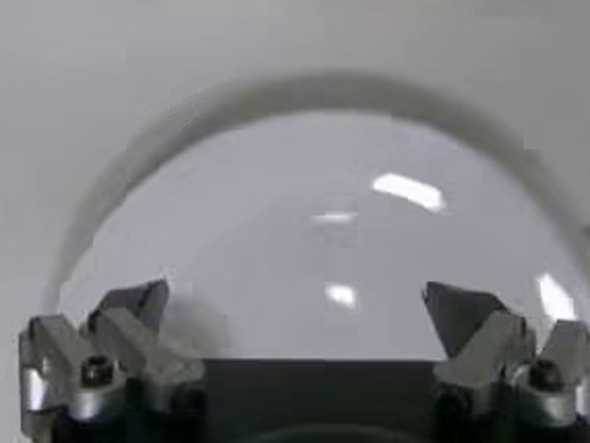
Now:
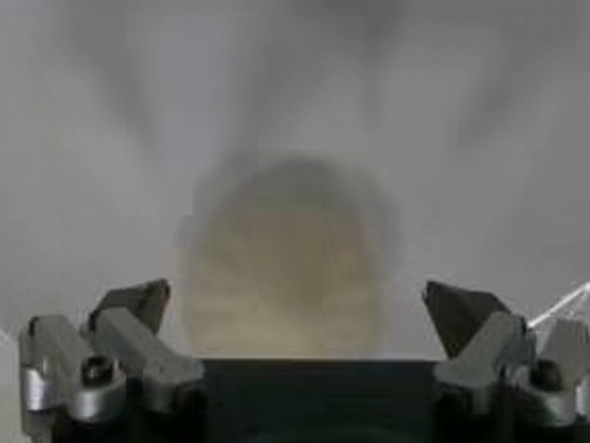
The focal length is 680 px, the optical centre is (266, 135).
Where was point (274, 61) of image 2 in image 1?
hidden
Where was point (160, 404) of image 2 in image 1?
on the gripper
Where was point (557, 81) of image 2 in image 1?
hidden
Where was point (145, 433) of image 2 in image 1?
on the gripper
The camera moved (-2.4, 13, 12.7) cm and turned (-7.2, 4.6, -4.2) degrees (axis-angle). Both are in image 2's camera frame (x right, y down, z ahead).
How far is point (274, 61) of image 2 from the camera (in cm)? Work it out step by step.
Same point in image 1: hidden, so can't triangulate
Depth by eye ≈ 28.1 cm
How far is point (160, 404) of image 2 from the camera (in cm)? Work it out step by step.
Same point in image 1: it moves with the camera, so can't triangulate
Depth by eye ≈ 14.6 cm
